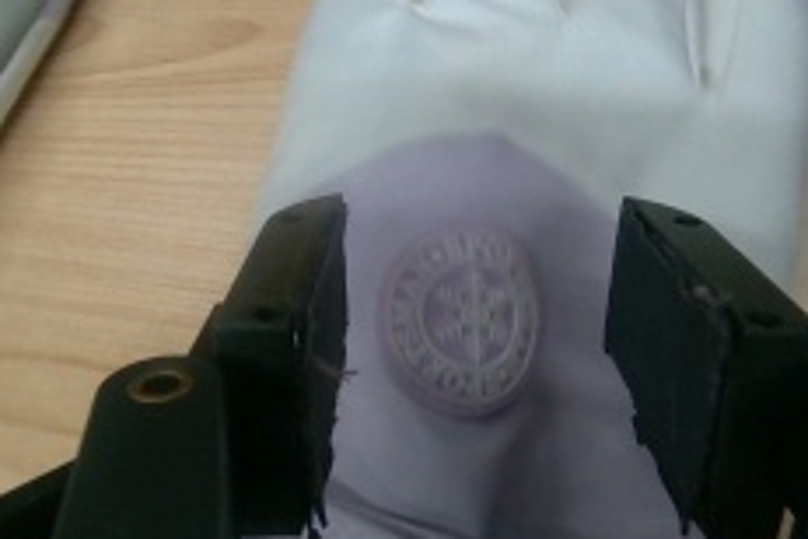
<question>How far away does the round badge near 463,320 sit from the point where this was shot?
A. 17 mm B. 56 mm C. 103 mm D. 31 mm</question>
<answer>C</answer>
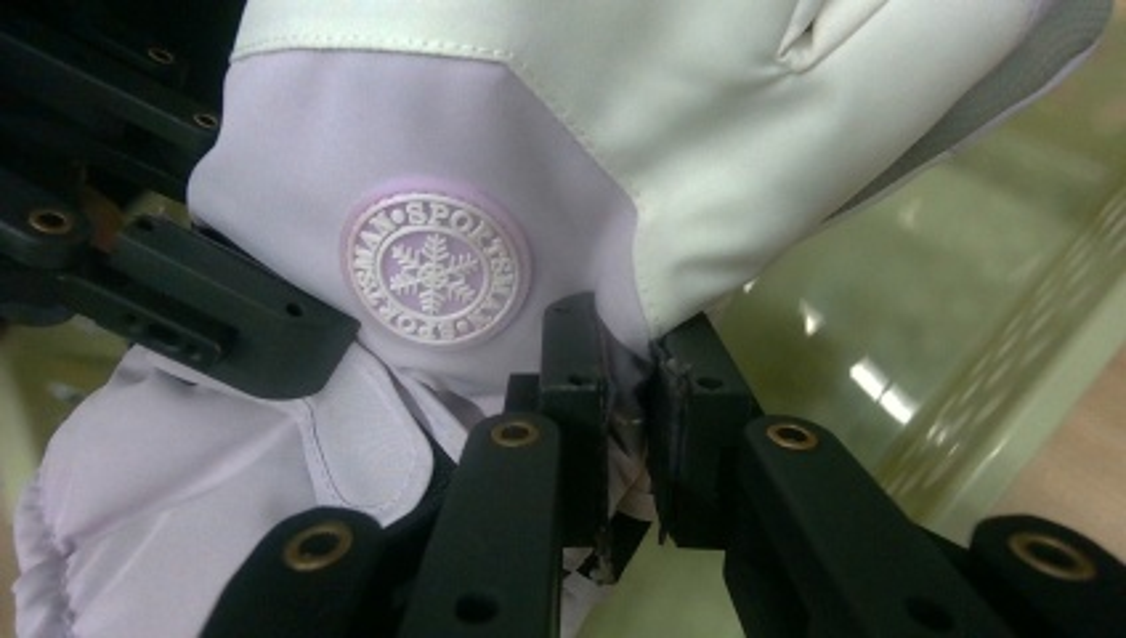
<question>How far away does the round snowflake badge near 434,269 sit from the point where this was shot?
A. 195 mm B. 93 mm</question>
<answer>B</answer>
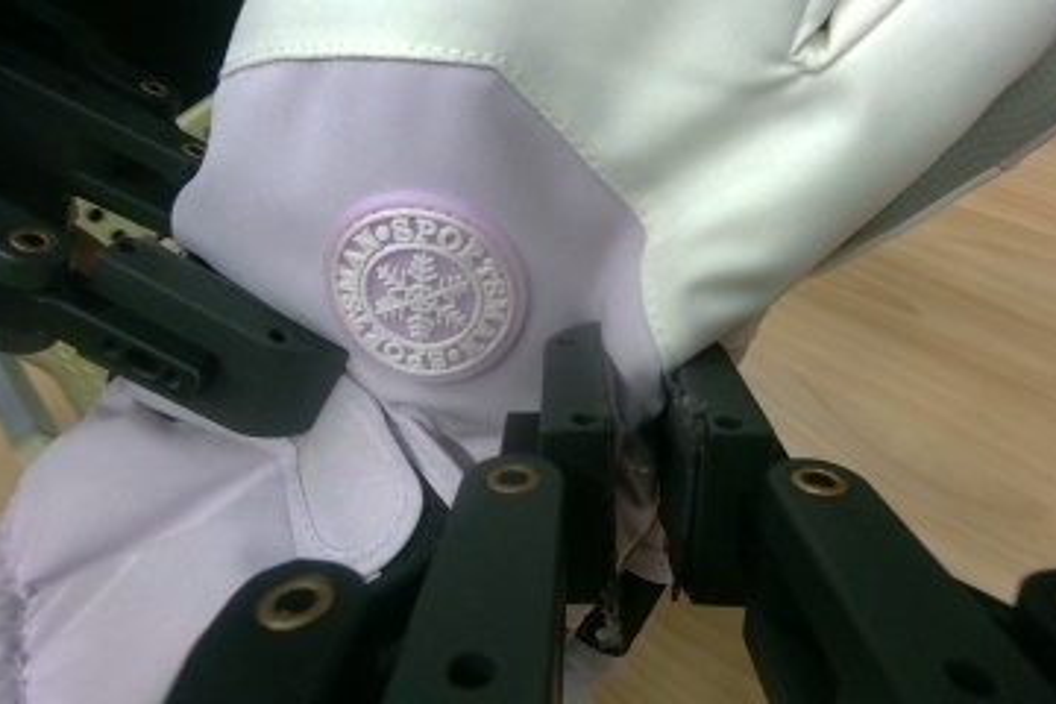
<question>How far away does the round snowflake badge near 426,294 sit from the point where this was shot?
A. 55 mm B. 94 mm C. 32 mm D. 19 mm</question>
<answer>B</answer>
